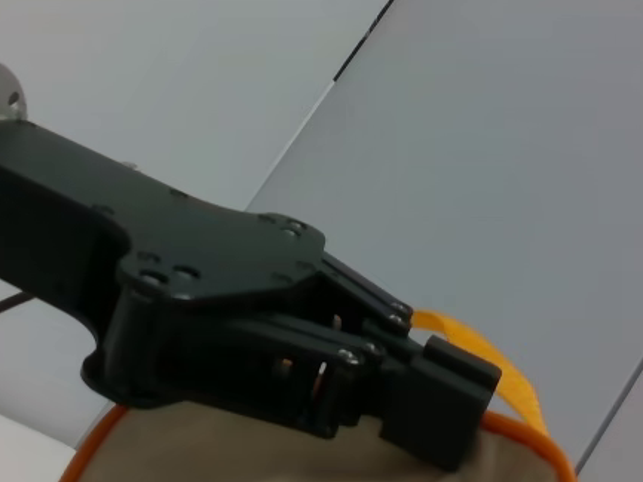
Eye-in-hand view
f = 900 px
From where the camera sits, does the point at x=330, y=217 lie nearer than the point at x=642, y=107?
No.

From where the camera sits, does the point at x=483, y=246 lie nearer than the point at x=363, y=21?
Yes.

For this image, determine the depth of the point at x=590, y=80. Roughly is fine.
72 cm.

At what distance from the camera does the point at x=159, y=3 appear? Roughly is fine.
76 cm.

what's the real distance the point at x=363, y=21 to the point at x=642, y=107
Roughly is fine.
28 cm.

